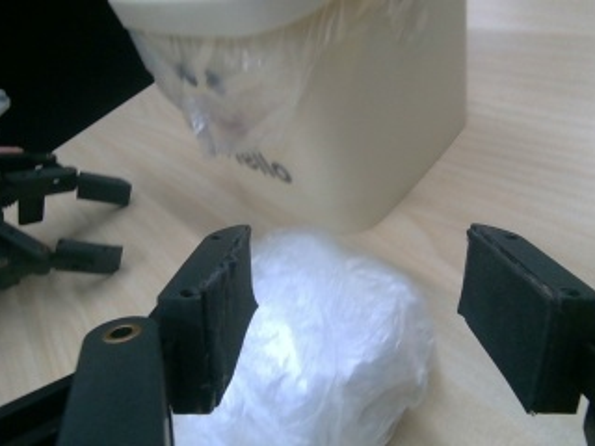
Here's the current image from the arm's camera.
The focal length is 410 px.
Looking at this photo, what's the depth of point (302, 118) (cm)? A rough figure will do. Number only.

18

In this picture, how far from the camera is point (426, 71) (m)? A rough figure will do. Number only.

0.22

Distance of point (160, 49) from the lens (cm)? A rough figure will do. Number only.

21

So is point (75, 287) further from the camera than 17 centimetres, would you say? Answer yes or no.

yes

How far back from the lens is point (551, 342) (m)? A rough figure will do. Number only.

0.07

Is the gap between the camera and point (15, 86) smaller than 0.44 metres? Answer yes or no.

no

